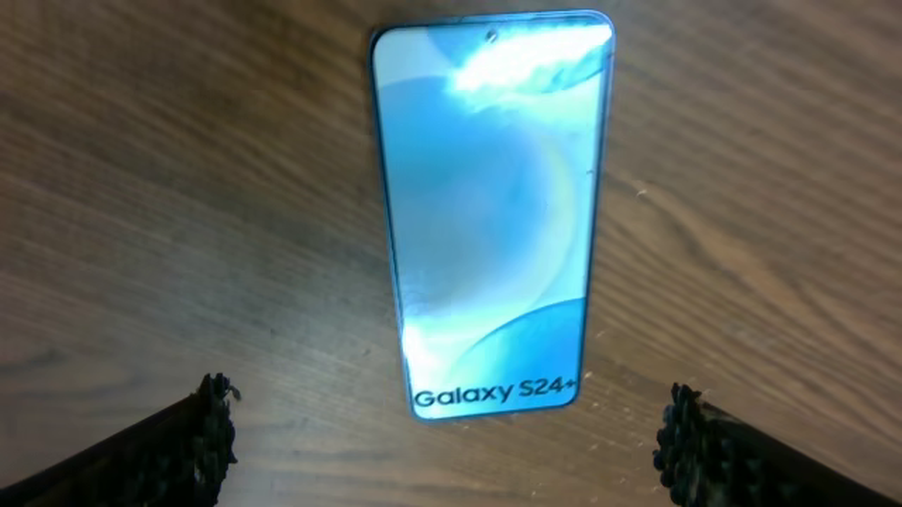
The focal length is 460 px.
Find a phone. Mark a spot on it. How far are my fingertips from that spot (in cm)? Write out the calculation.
Where the fingertips would meet: at (447, 416), depth ≈ 9.5 cm
Phone: at (493, 82), depth ≈ 14.2 cm
Forward = object depth − fingertip depth = 14.2 − 9.5 = 4.7 cm
Right of the fingertips ≈ 1.4 cm
Down from the fingertips ≈ -8.7 cm
Straight-line distance = √(forward² + right² + down²) = √(4.7² + 1.4² + (-8.7)²) = 10.0 cm
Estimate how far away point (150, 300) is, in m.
0.171
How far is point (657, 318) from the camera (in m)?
0.200
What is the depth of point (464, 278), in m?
0.171
